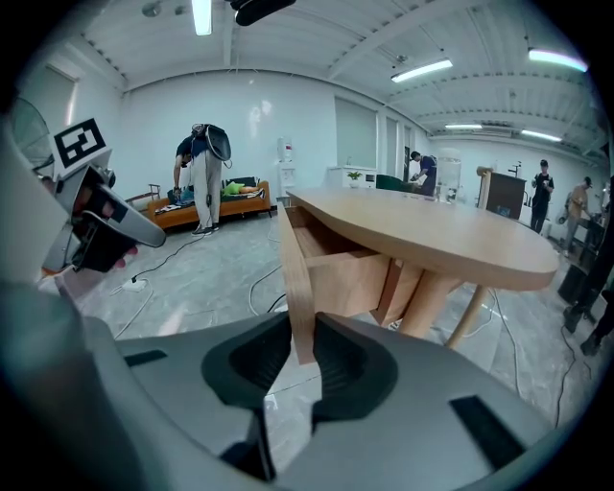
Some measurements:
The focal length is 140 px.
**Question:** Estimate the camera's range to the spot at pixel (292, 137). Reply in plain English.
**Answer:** It's about 7.6 feet away.

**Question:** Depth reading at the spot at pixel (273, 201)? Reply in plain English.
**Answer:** It's roughly 8.5 feet from the lens.

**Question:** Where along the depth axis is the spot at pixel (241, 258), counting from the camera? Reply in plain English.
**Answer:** The spot at pixel (241, 258) sits about 3.2 feet away.

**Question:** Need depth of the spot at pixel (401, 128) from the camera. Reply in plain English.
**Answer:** Around 11.0 feet.

